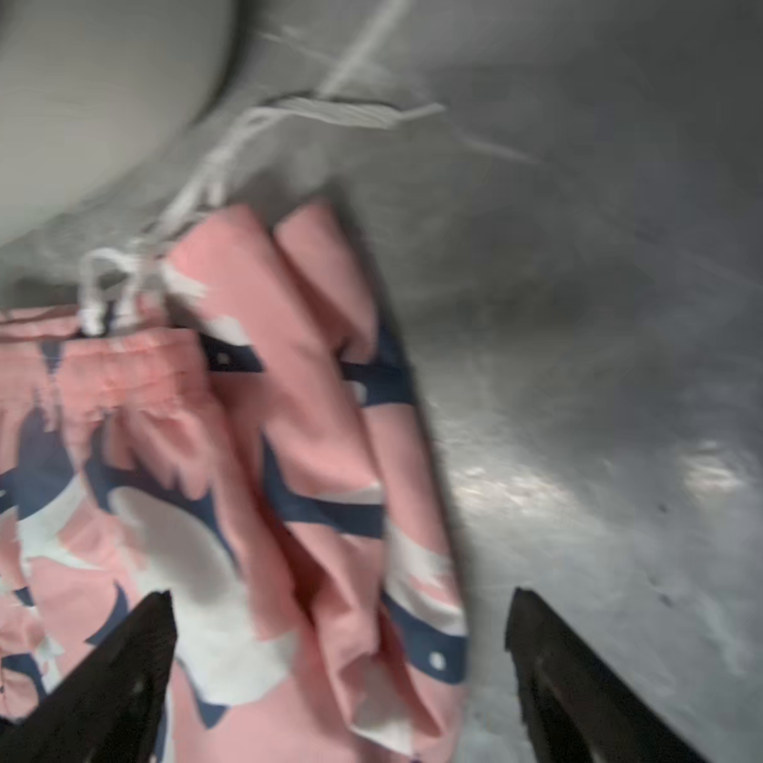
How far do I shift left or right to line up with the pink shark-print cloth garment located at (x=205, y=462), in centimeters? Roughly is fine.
5 cm left
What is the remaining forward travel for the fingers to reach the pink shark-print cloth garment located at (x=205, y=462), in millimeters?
about 65 mm
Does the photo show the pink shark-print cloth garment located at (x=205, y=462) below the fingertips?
no
